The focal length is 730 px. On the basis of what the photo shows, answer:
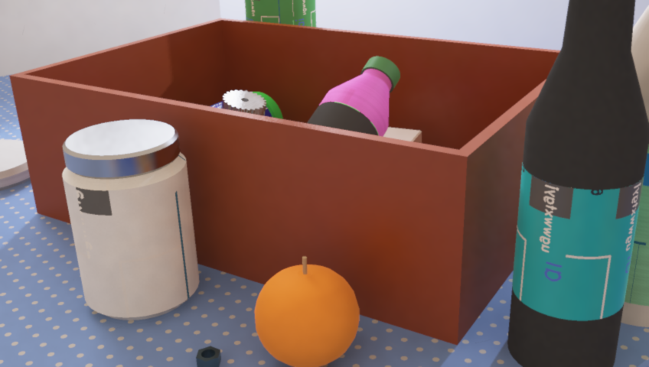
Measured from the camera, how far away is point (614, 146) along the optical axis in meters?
0.346

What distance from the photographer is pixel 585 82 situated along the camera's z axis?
34.6cm

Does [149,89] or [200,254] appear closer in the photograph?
[200,254]

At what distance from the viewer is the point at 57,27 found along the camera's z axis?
1088mm

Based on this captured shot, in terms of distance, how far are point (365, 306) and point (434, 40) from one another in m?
0.285

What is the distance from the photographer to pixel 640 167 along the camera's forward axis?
1.179 ft

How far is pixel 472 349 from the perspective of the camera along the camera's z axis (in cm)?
43.0

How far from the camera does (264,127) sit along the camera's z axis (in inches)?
17.87

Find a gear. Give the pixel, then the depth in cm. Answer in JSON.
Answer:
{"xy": [244, 102], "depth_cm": 65.3}

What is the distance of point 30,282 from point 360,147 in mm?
263

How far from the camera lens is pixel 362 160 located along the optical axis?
1.388ft

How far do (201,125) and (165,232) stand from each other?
0.078 metres

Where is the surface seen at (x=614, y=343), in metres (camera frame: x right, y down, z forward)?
(0.160, 0.088, 0.402)

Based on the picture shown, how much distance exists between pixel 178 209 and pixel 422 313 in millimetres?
162

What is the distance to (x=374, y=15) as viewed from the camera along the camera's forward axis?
282.7 centimetres

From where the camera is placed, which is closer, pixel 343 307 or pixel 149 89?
pixel 343 307

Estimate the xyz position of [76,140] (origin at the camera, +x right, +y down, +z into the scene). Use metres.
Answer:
(-0.152, -0.026, 0.448)
